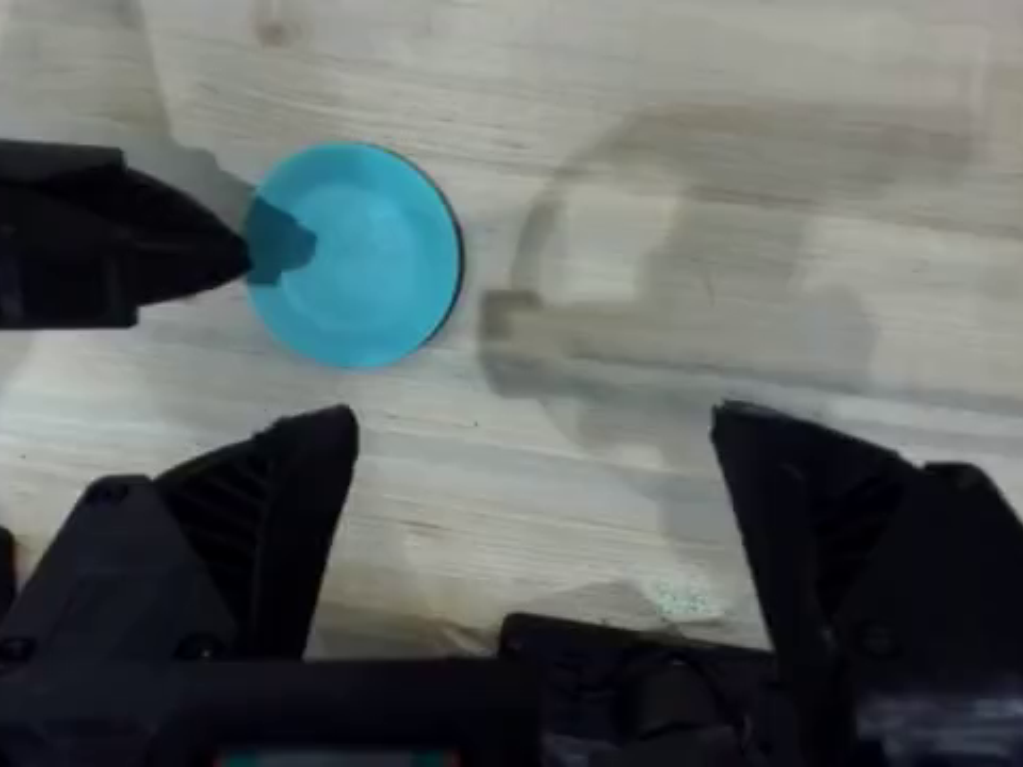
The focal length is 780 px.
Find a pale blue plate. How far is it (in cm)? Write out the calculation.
Pixel: (352, 231)
Edge pixels: (353, 143), (353, 367)
Size in pixels = 367 - 143 = 224 px
Real size: about 11.5 cm
Depth = focal length * real size / size in pixels = 780 * 11.5 / 224 = 40.0 cm
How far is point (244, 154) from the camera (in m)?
0.401
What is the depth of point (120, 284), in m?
0.286
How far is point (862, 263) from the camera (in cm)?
38.8
